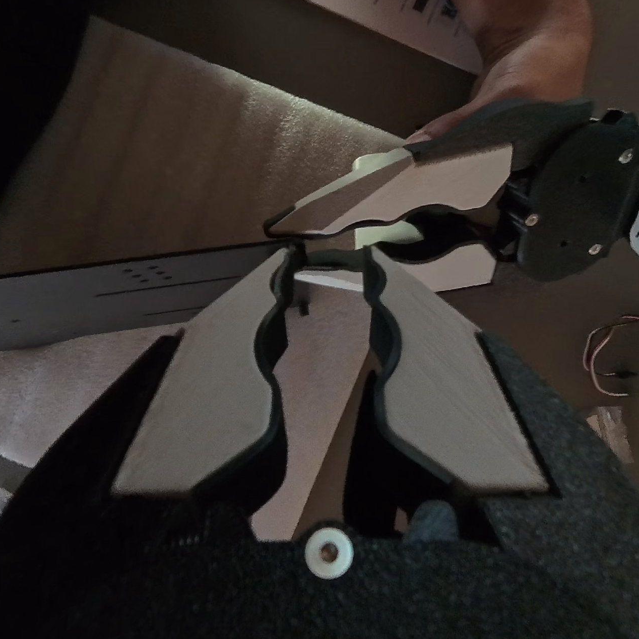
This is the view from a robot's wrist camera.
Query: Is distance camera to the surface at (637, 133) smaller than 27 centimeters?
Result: Yep
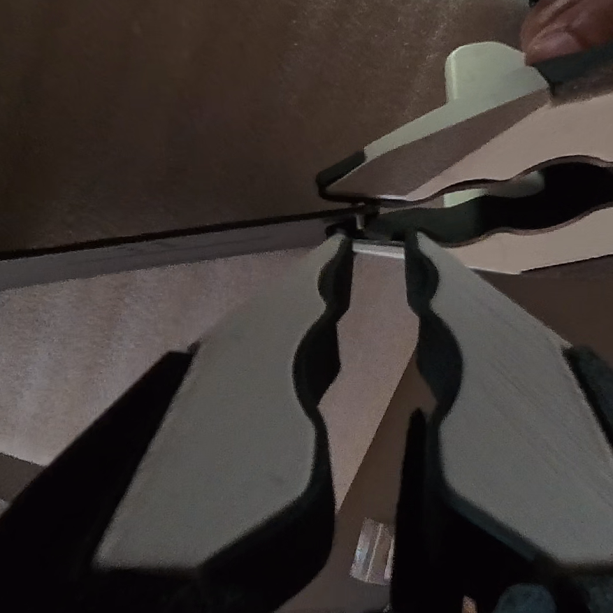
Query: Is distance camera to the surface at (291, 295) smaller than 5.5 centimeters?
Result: Nope
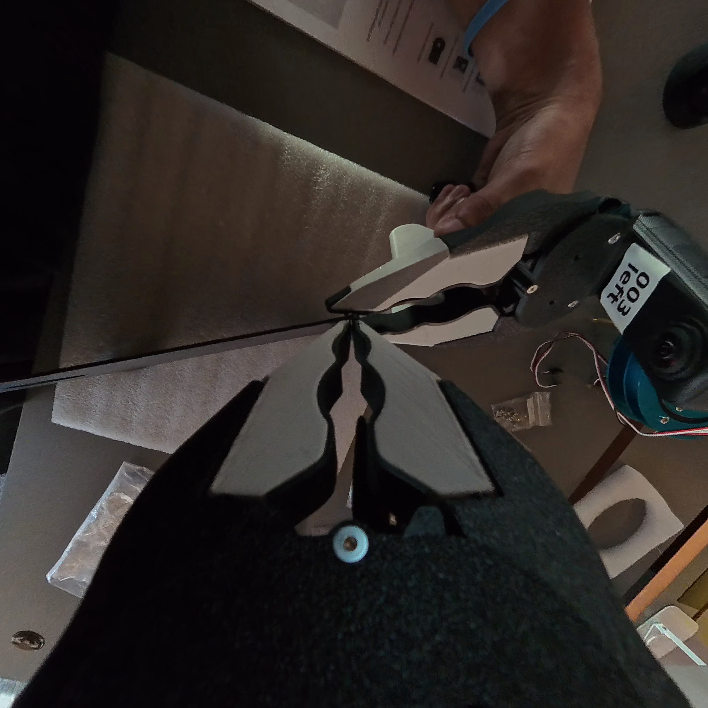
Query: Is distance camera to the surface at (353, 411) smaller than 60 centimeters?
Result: Yep
